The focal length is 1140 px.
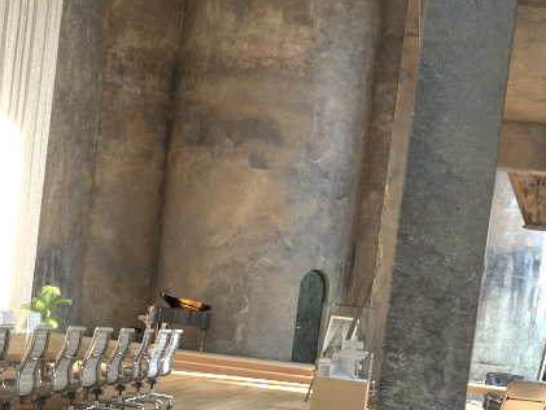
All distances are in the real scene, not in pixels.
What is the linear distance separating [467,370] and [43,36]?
19102 millimetres

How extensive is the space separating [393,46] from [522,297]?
283 inches

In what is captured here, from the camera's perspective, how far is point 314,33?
91.5 feet

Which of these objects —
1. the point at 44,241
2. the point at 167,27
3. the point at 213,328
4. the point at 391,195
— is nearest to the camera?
the point at 391,195

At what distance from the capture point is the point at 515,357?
2638 centimetres

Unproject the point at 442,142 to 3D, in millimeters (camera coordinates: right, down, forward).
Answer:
(842, -301, 5830)

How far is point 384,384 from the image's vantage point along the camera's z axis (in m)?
5.73

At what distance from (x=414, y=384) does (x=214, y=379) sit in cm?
1666

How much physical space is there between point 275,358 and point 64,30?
28.9 ft

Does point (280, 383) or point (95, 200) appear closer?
point (280, 383)

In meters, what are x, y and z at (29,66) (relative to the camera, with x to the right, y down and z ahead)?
(-4.76, -2.64, 22.84)

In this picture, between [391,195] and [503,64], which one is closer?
[503,64]

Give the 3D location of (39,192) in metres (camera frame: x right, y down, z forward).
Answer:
(-4.85, -0.24, 23.93)

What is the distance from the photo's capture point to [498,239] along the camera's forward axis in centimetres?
2658

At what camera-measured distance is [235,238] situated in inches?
1077

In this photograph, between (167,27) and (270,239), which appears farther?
(167,27)

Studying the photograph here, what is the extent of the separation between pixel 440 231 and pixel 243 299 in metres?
21.5

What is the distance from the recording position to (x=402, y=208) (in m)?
5.82

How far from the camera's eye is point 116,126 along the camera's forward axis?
2851 cm

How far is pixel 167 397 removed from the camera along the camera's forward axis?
47.7 feet

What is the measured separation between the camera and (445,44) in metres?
5.88

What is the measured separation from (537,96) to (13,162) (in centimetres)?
1285

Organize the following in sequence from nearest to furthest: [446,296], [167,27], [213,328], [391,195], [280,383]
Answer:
[446,296] → [391,195] → [280,383] → [213,328] → [167,27]
